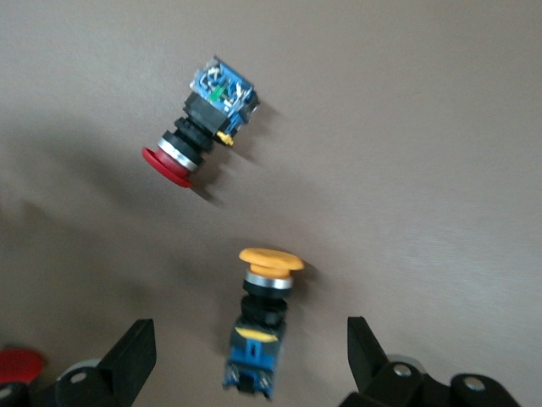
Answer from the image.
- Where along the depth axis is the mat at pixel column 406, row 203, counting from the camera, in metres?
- approx. 0.206 m
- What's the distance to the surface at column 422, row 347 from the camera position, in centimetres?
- approx. 20.1 cm
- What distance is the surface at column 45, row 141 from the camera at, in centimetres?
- approx. 24.8 cm
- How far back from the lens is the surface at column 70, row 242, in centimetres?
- approx. 24.1 cm
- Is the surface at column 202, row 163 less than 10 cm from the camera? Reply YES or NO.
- NO
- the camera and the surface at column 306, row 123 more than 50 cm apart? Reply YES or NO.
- NO
